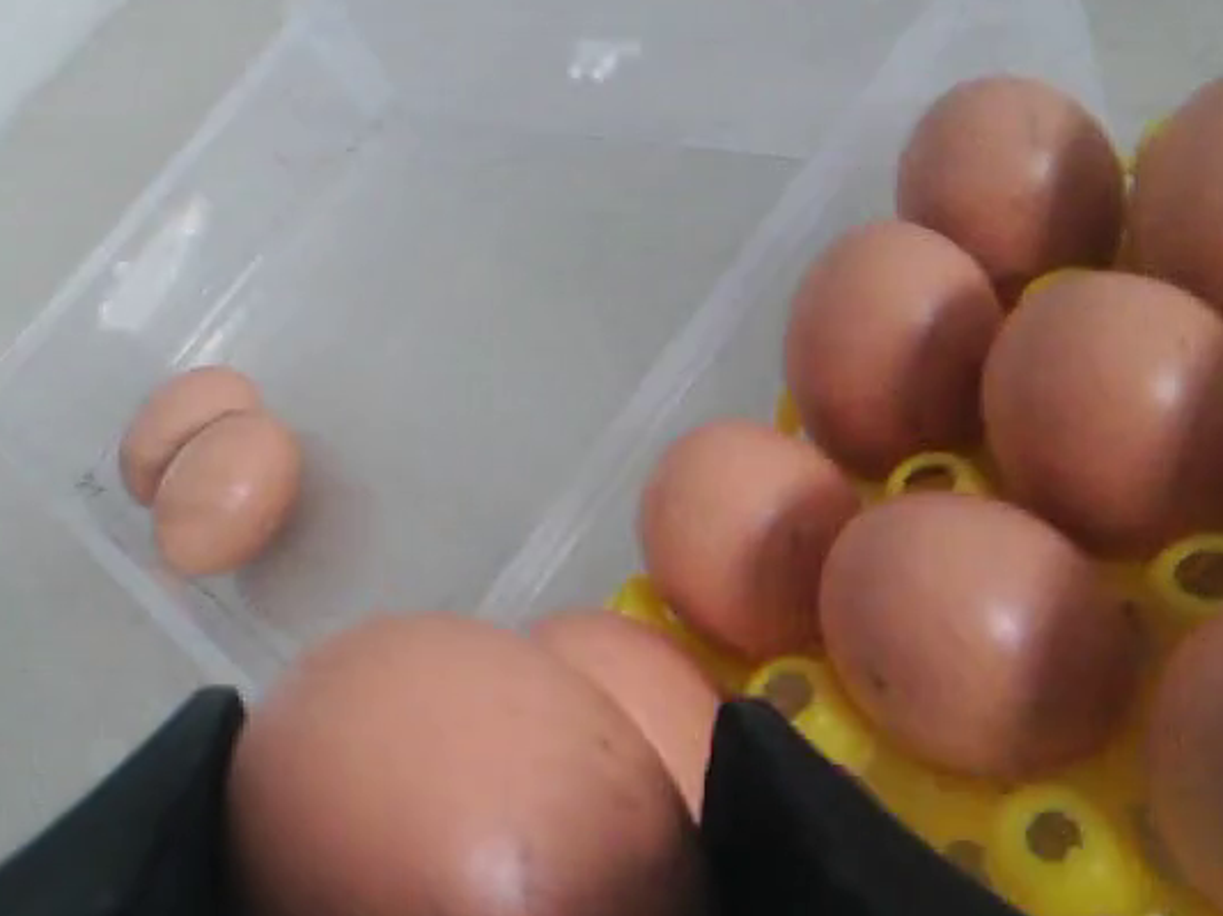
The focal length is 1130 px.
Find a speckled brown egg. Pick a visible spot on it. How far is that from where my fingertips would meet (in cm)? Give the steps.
Where the fingertips would meet: pixel (484, 771), depth ≈ 12.0 cm
Speckled brown egg: pixel (1010, 168), depth ≈ 23.0 cm
Ahead = object depth − fingertip depth = 23.0 − 12.0 = 11.0 cm
Right of the fingertips ≈ 10.6 cm
Down from the fingertips ≈ -9.3 cm
Total distance = √(ahead² + right² + down²) = √(11.0² + 10.6² + (-9.3)²) = 17.9 cm
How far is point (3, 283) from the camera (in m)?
0.718
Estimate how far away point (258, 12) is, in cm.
77.4
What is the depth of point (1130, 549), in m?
0.192
